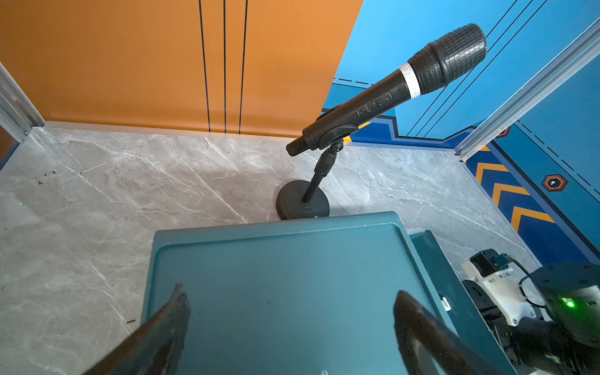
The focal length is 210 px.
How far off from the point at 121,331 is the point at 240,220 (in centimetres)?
21.0

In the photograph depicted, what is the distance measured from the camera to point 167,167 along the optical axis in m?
0.421

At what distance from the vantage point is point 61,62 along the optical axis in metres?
0.365

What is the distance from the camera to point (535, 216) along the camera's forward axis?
601mm

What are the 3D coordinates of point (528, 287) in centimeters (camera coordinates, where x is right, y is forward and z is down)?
(35.3, 31.5, 14.5)

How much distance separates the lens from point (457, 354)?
63 millimetres

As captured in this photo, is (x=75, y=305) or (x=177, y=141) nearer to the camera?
(x=75, y=305)

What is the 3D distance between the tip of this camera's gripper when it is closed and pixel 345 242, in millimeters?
127

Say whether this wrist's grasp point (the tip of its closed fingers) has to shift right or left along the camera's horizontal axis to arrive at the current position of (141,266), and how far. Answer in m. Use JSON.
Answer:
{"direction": "left", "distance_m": 0.231}

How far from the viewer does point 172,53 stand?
38.5 cm

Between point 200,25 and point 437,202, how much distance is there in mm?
659

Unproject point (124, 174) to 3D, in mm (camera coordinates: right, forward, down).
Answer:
(-314, 391, -16)

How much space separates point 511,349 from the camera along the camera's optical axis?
287 mm

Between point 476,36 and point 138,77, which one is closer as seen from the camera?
point 476,36

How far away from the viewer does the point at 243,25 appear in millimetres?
371

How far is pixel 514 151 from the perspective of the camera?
645 millimetres

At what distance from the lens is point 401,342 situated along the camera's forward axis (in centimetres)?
9.2

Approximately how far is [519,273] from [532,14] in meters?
0.512

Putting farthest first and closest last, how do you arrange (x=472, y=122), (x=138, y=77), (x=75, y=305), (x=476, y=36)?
(x=472, y=122) > (x=138, y=77) > (x=75, y=305) > (x=476, y=36)

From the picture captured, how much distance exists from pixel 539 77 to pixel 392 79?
0.673m

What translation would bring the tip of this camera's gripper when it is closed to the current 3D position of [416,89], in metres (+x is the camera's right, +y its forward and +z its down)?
(0.133, 0.132, -0.146)

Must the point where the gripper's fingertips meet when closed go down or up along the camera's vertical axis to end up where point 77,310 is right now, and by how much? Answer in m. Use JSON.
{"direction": "down", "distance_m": 0.104}

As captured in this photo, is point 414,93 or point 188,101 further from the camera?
point 188,101

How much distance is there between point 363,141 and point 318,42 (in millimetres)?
331

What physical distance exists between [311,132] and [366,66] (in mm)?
301

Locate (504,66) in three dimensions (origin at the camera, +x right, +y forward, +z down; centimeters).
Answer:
(54.1, 53.9, -28.3)

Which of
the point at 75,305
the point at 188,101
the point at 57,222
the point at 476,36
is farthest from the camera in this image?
the point at 188,101
